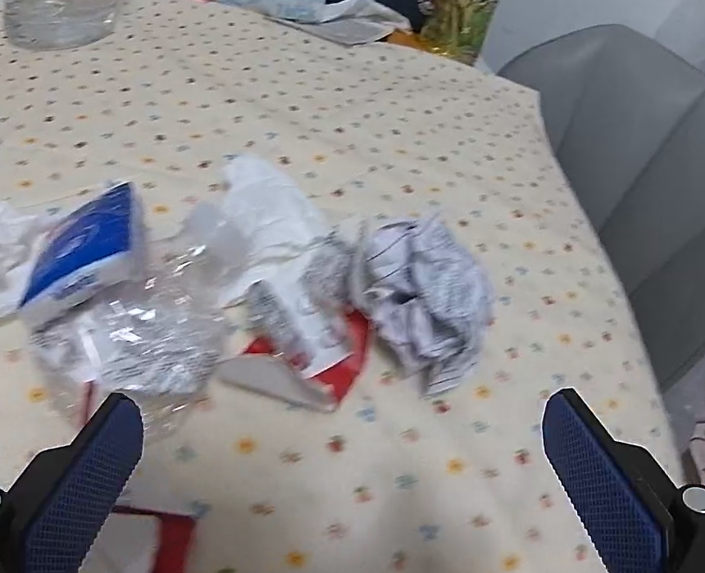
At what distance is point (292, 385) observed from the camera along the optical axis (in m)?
0.20

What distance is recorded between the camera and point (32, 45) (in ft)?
1.18

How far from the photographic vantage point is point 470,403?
236 millimetres

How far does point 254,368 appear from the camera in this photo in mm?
192

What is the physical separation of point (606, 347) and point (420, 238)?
16.0 cm

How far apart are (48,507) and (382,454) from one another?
15.6cm

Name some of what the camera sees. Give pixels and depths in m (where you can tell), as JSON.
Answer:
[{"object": "table", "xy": [355, 118], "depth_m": 0.408}, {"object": "crushed clear plastic bottle", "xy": [146, 336]}, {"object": "crumpled printed paper", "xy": [427, 284], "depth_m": 0.223}, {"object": "red scrap", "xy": [163, 565], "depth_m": 0.142}, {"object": "torn red-and-white wrapper", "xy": [346, 375], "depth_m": 0.222}]

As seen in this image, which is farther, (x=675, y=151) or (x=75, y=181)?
(x=675, y=151)

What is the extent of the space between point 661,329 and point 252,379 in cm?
53.2

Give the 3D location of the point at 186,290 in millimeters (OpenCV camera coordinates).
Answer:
(-72, 2, 210)

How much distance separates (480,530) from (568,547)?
4.6 cm

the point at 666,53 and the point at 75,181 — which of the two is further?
the point at 666,53

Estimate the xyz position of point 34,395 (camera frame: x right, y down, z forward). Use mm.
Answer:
(-128, 46, 173)

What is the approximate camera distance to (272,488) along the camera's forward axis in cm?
18.1

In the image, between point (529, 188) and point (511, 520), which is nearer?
point (511, 520)

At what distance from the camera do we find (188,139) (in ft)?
1.06

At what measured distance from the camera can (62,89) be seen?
32.9 centimetres

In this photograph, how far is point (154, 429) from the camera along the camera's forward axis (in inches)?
7.19
